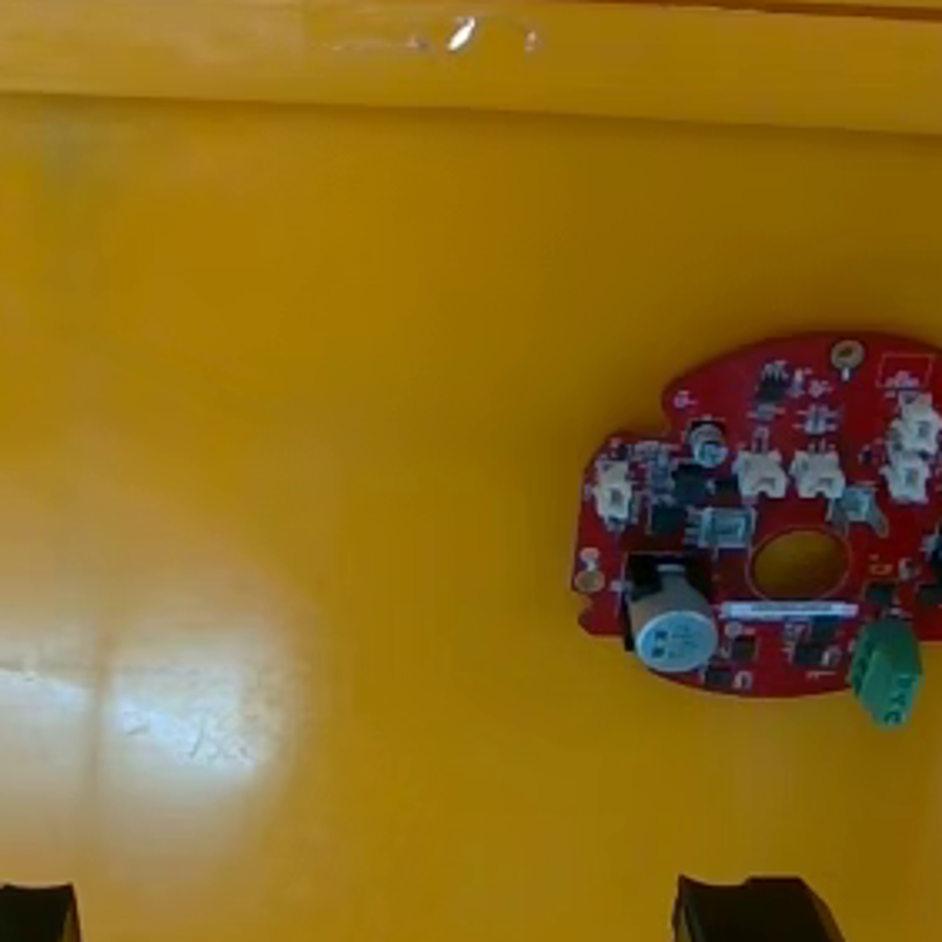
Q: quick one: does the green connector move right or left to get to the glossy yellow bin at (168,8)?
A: left
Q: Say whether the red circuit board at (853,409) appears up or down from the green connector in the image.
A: up
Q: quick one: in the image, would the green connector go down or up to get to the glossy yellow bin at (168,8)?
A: up
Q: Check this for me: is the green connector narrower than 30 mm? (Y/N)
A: Y
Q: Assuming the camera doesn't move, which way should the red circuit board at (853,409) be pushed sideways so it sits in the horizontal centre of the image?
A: left
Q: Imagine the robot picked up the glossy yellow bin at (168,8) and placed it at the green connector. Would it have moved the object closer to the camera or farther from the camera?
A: farther
